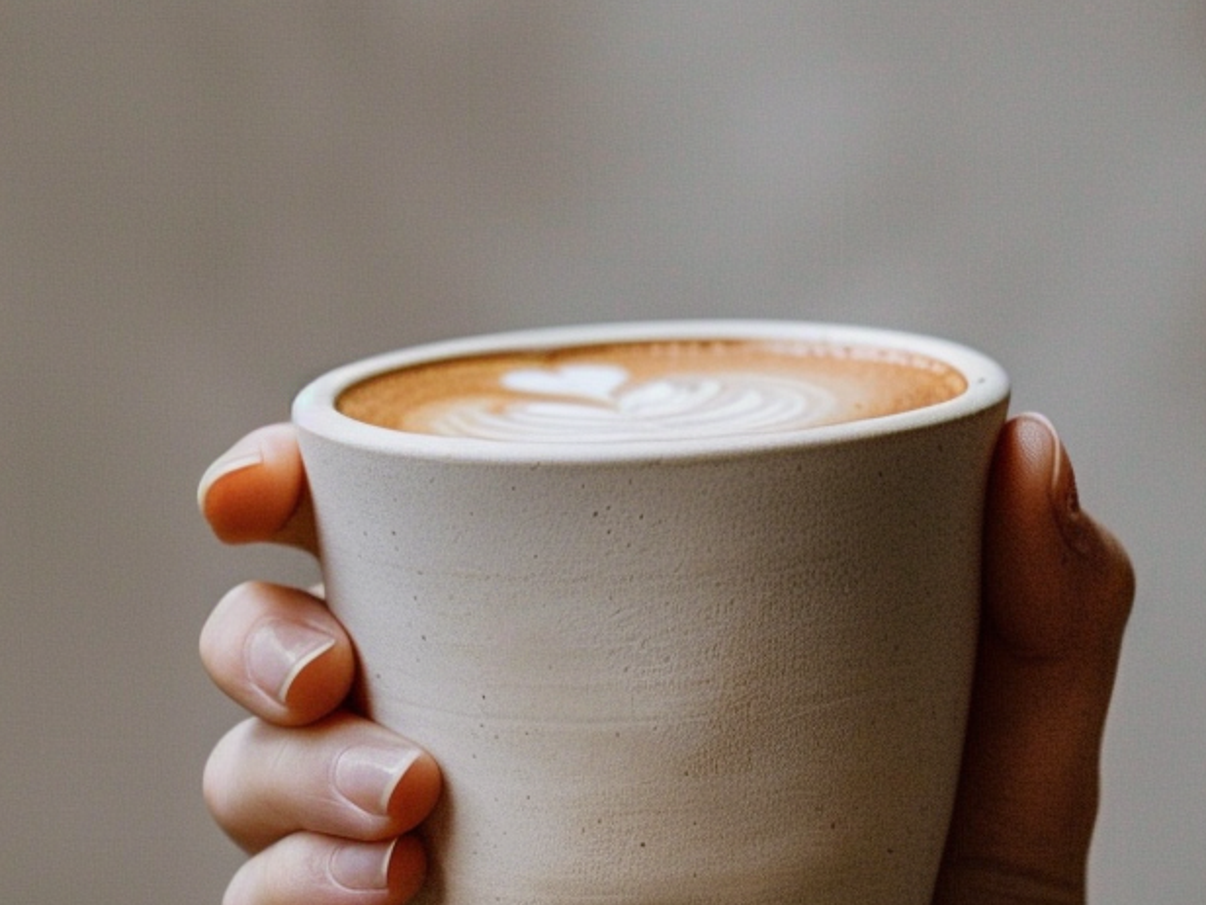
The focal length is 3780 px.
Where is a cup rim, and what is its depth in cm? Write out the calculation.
Position in the image: (657, 454)
Edges: (294, 409), (1005, 376)
Span in the image = √((1005 - 294)² + (409 - 376)²) = 712 px
Real span ≈ 8.9 cm
Distance = focal length · real span / span in the image = 3780 · 8.9 / 712 = 47.2 cm
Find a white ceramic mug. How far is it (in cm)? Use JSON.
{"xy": [665, 696], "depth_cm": 44.5}
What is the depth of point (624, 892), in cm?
45.3
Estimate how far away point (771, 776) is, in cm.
45.1
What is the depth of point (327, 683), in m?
0.482
